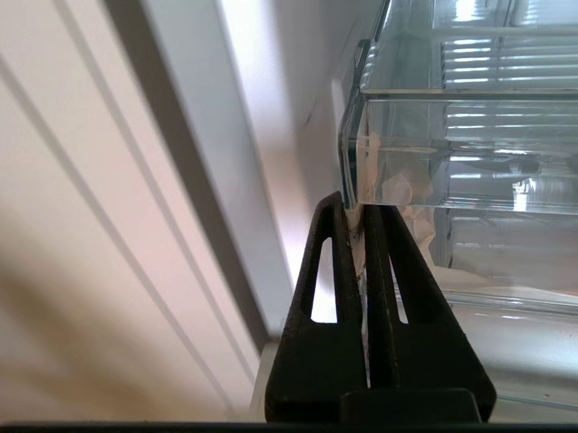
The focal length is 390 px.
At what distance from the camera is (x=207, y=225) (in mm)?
258

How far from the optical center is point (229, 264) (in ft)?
0.970

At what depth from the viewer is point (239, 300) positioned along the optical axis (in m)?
0.327

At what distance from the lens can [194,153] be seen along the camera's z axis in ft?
0.728

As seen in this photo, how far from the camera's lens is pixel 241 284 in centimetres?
31.5

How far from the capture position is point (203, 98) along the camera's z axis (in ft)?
0.678

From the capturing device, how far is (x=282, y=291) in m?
0.335

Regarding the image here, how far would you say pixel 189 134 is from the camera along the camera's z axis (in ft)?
0.706
